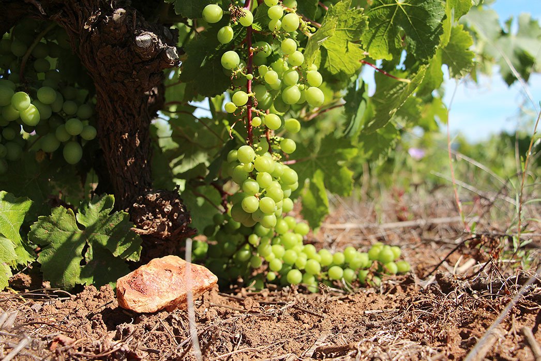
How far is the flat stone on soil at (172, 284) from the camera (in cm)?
46.6
